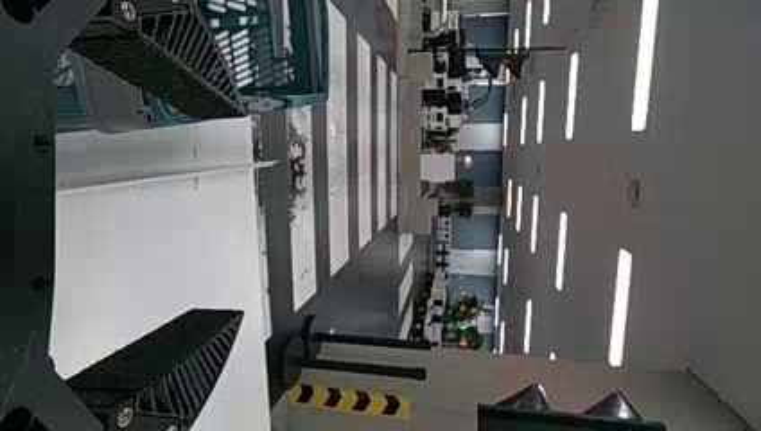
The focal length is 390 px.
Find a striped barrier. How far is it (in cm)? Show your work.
Pixel: (356, 401)
Opposite edges: (288, 393), (409, 408)
Size in pixels = √((409 − 288)² + (408 − 393)²) = 122 px
Physical size ≈ 79.5 cm
Depth = focal length × physical size ÷ size in pixels = 390 × 79.5 ÷ 122 = 254.1 cm
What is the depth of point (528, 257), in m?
8.77
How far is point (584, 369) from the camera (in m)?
2.80
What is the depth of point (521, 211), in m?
9.95
